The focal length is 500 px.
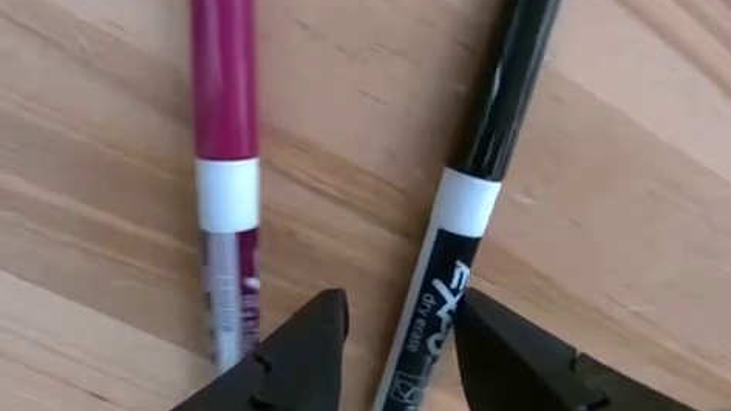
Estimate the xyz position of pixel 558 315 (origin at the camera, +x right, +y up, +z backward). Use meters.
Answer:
(0.041, -0.024, -0.107)

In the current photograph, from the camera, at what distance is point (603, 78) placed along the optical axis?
94 millimetres

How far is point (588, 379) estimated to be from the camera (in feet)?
0.22

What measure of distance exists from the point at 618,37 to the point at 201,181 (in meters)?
0.08

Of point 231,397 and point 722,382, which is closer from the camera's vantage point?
point 231,397

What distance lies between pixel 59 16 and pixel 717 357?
15.0 cm

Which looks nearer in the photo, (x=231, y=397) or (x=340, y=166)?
(x=231, y=397)

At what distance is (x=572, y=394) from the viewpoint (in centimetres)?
6.2

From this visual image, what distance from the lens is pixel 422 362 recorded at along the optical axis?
101mm

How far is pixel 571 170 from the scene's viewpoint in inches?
3.88

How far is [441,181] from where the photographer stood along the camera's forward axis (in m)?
0.10

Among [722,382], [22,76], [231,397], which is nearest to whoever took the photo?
[231,397]

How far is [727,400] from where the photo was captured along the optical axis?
0.385 ft

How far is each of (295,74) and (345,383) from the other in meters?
0.06

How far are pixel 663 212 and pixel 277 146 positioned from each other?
0.08m

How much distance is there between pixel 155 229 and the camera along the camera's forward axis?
0.09 m

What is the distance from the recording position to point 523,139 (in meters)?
0.10

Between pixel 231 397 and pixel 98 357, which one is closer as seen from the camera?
pixel 231 397

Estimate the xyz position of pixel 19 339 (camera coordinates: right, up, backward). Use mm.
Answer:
(-69, -27, -98)

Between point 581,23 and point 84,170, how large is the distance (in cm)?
9.4

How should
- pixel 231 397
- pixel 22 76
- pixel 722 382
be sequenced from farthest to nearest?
pixel 722 382
pixel 22 76
pixel 231 397

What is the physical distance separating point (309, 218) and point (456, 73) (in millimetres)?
38

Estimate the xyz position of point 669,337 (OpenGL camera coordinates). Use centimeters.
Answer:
(6.7, -2.9, -11.1)
